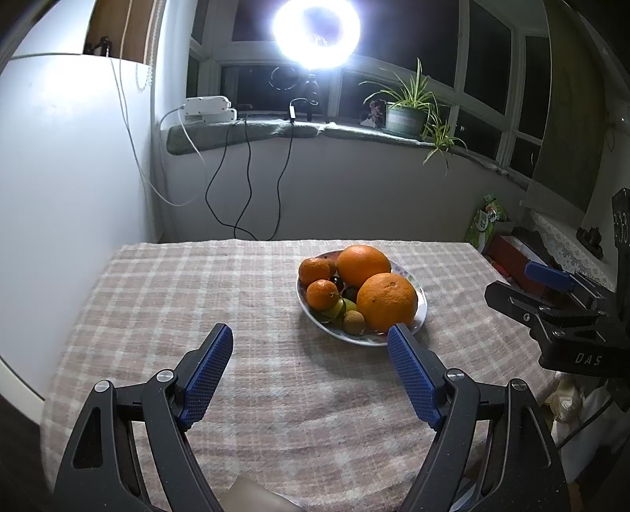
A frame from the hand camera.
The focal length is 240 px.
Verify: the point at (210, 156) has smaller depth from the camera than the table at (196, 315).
no
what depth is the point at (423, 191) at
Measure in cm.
approx. 75.6 centimeters
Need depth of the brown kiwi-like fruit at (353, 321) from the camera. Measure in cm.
approx. 25.5 centimeters
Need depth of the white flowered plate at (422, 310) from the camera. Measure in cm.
approx. 28.6 centimeters
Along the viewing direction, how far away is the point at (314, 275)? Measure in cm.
approx. 29.4 centimeters
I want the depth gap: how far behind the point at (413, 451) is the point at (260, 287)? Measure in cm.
approx. 17.9 centimeters
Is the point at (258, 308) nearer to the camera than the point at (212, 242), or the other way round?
the point at (258, 308)
